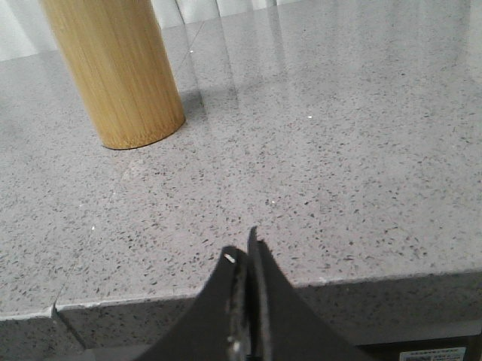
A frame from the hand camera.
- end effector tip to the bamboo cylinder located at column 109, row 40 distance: 22.3cm
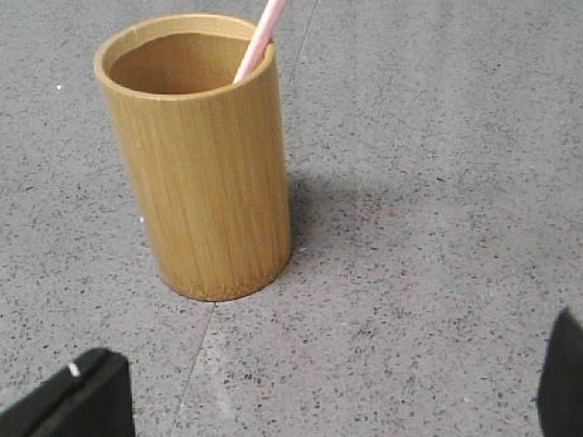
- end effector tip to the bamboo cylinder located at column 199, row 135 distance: 17.7cm
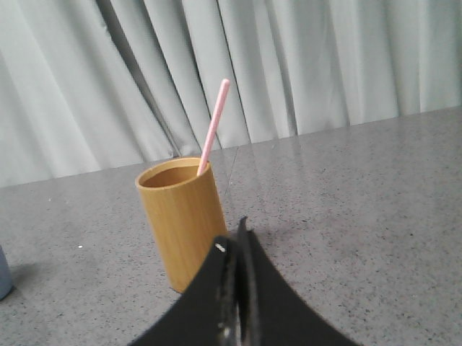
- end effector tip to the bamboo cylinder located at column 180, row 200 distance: 23.8cm
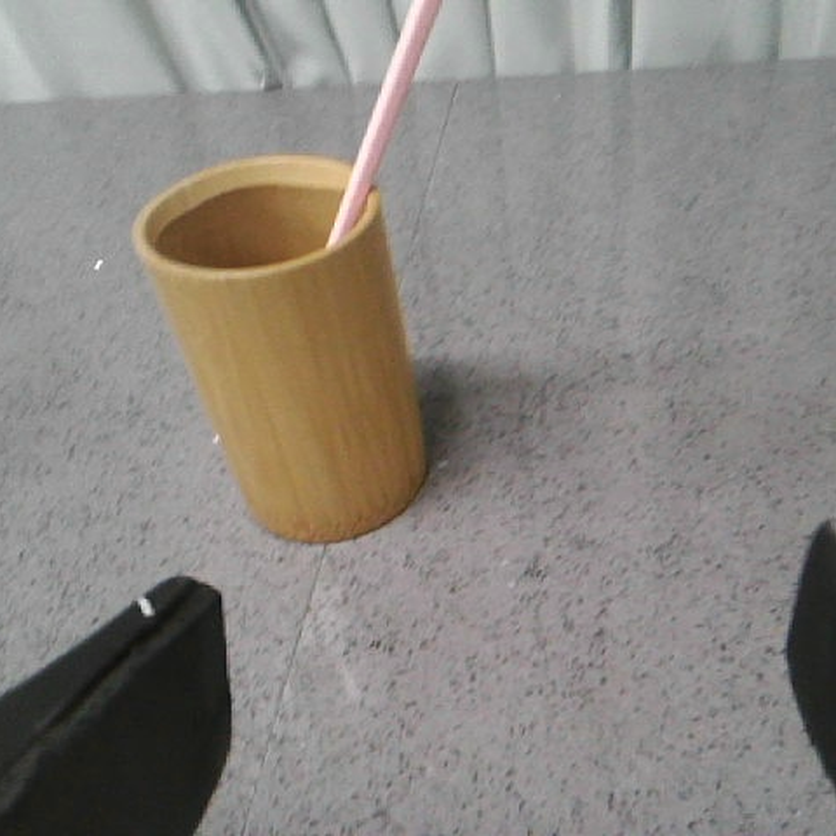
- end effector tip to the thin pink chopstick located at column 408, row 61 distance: 21.1cm
